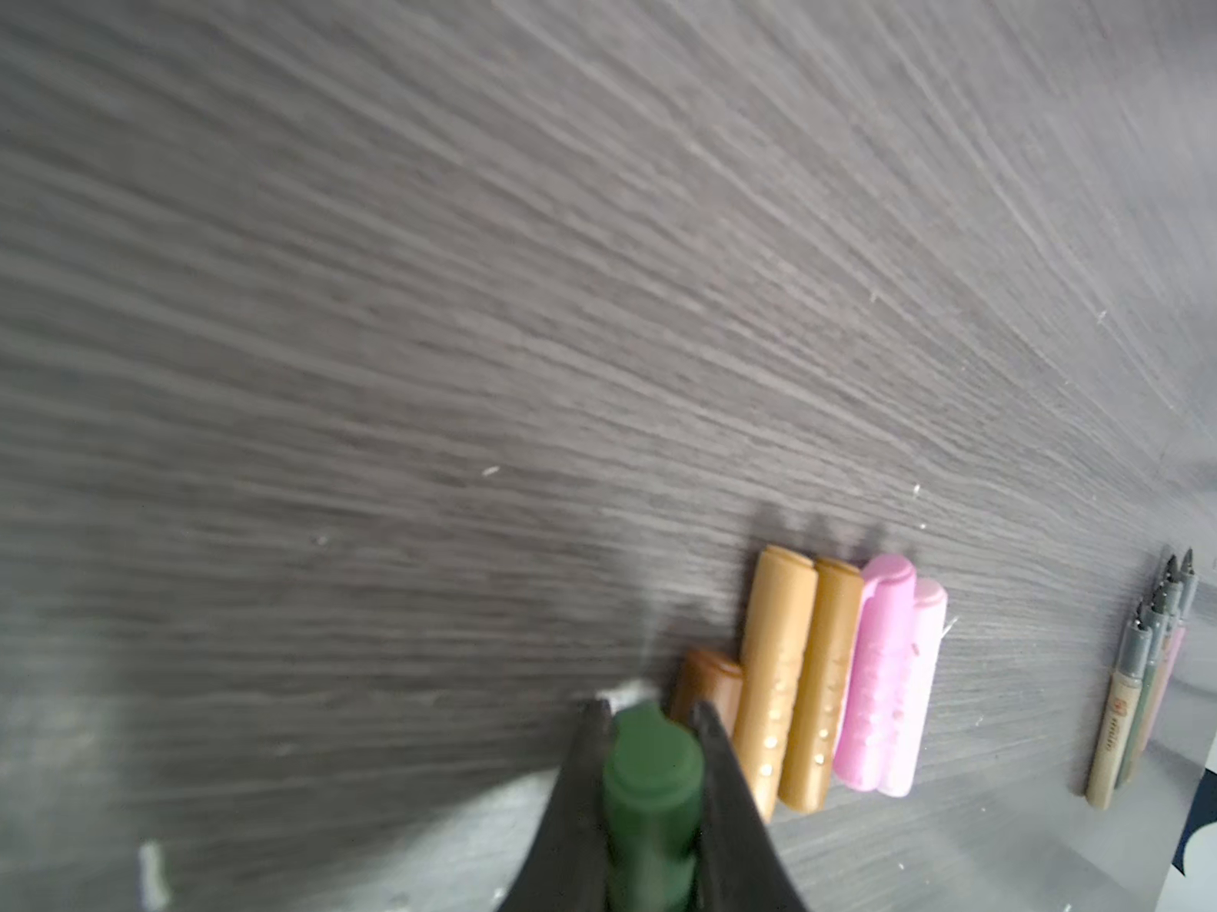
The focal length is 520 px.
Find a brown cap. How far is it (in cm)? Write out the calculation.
Position in the image: (711, 677)
Edges: (677, 682), (739, 698)
Apparent size = √((739 − 677)² + (698 − 682)²) = 64 px
Physical size ≈ 1.2 cm
Depth = focal length × physical size / apparent size = 520 × 1.2 / 64 = 9.8 cm
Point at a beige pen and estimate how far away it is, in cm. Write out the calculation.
Position in the image: (1126, 683)
Edges: (1097, 808), (1140, 622)
Apparent size = √((1140 − 1097)² + (808 − 622)²) = 191 px
Physical size ≈ 11.2 cm
Depth = focal length × physical size / apparent size = 520 × 11.2 / 191 = 30.5 cm
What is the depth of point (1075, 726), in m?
0.268
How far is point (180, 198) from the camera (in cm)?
5.5
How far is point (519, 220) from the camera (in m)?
0.074
